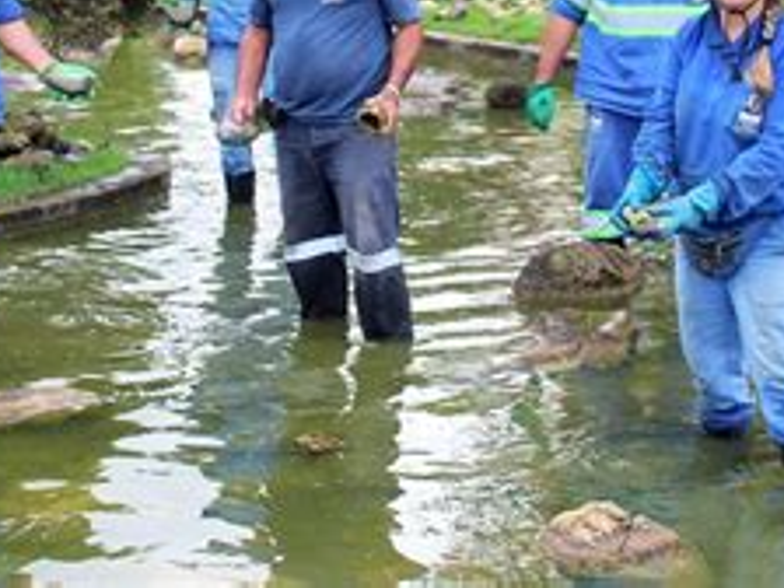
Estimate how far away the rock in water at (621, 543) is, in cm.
581.6
